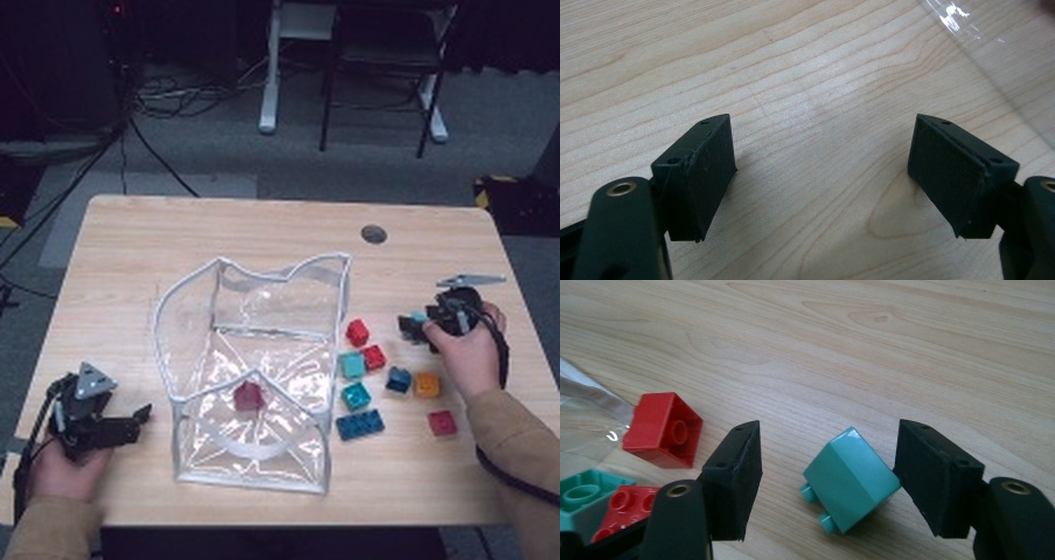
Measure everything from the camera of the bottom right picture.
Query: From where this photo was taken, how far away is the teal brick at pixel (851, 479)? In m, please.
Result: 0.102
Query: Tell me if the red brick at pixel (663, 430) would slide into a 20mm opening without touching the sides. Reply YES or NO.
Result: NO.
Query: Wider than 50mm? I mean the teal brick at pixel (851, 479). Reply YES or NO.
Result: NO.
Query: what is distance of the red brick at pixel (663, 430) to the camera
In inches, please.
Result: 4.8
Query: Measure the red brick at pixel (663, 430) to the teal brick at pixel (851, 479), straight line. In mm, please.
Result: 91
